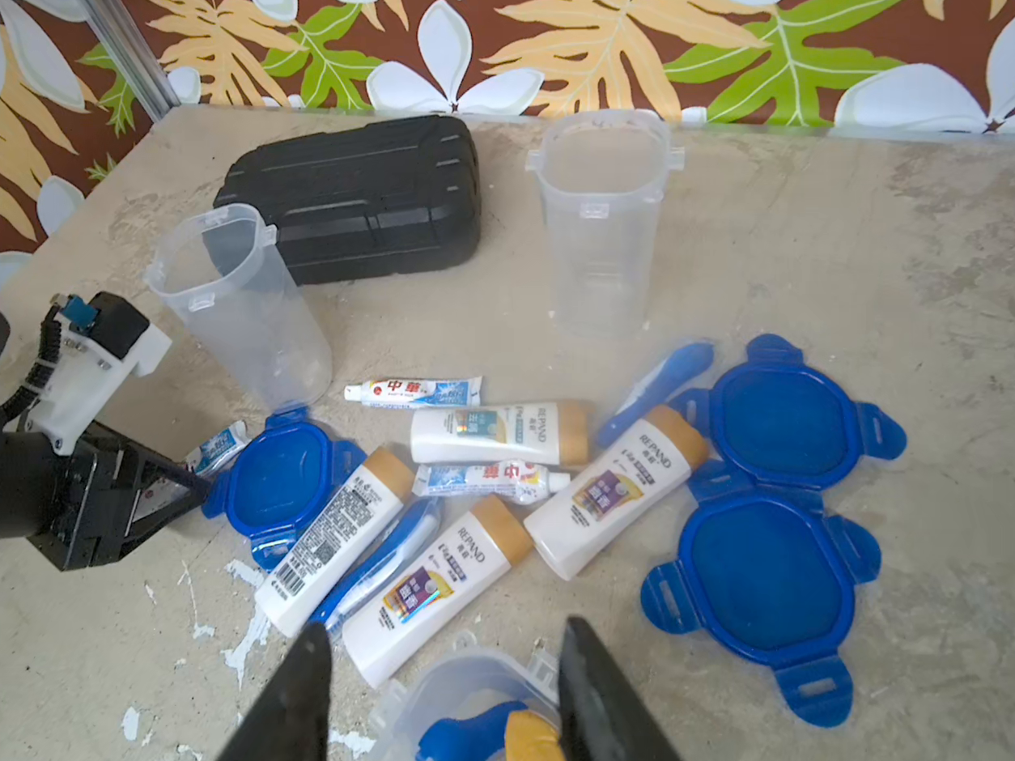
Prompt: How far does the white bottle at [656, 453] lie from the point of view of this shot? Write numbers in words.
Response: Thirty-three centimetres.

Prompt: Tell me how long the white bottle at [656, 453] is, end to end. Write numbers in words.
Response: Twelve centimetres.

